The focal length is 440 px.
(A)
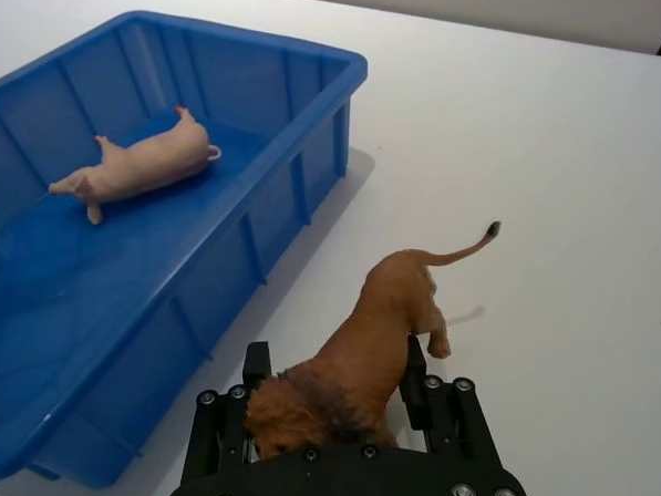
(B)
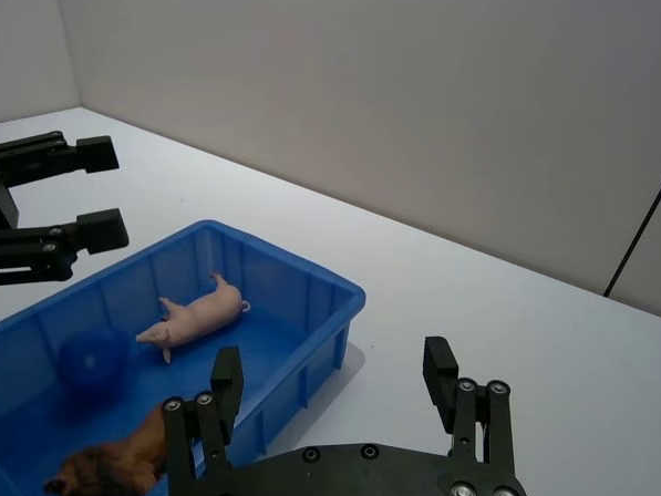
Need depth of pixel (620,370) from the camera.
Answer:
Approx. 38.7 centimetres
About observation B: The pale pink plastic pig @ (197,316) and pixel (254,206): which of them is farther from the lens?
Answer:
Pixel (254,206)
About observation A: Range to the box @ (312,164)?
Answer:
Approx. 23.2 centimetres
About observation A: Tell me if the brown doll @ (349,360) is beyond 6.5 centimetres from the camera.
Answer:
Yes
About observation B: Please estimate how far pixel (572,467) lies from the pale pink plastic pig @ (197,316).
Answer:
Approx. 30.0 centimetres
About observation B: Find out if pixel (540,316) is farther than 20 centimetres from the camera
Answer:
Yes
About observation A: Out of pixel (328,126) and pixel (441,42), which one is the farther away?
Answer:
Pixel (441,42)
